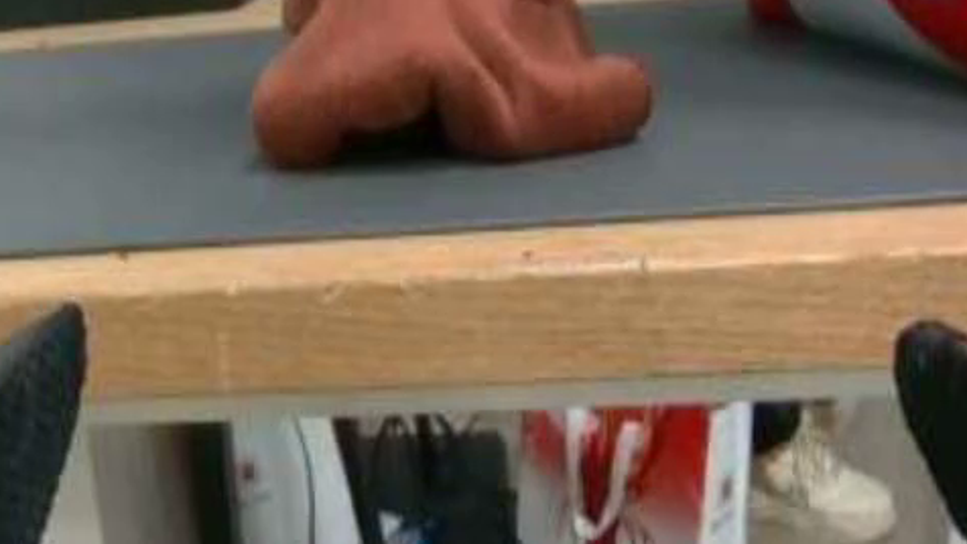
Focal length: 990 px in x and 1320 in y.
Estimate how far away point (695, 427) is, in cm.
128.3
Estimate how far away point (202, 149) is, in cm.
37.3
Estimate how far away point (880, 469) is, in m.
1.71
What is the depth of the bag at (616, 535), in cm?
144.7
